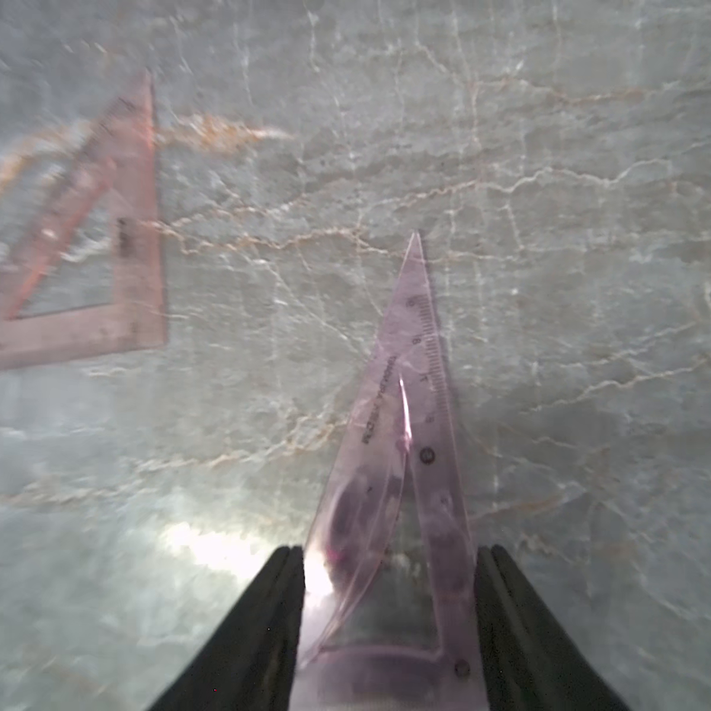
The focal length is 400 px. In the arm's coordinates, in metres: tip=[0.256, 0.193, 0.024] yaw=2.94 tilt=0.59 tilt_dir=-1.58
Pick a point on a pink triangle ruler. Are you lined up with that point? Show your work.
Pink triangle ruler: pixel (420, 369)
Going straight down, the gripper lands at: (393, 551)
Gap right in the picture ≈ 0.008 m
Gap up in the picture ≈ 0.047 m
Picture right, in the arm's axes = (cos(yaw), sin(yaw)) = (cos(2.94), sin(2.94)) = (-0.980, 0.200)
Picture up, in the arm's axes = (-sin(yaw), cos(yaw)) = (-0.200, -0.980)
Move = gap right × picture right + gap up × picture up = 0.008 × (-0.980, 0.200) + 0.047 × (-0.200, -0.980) = (-0.017, -0.044) m
Goal = tip + move = (0.256, 0.193) + (-0.017, -0.044) = (0.239, 0.149) m
Length of the move = √((-0.017)² + (-0.044)²) = 0.047 m
Lined up (within 0.02 m)? 0.047 ≥ 0.02, so no
